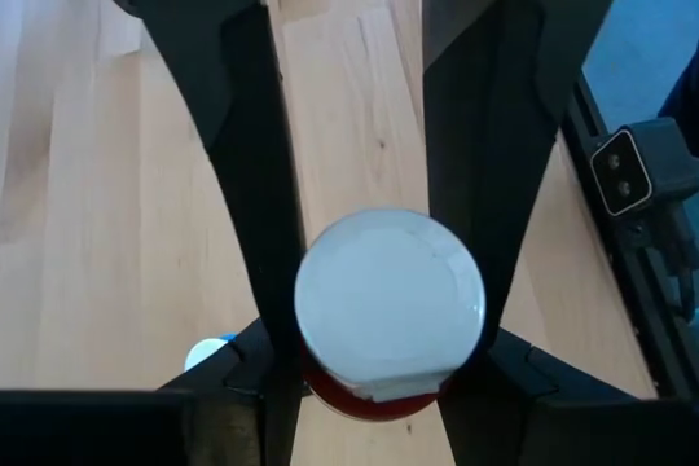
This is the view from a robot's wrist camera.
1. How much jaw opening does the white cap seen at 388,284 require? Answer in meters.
Just about 0.027m.
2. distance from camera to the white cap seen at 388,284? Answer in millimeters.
Roughly 58mm.
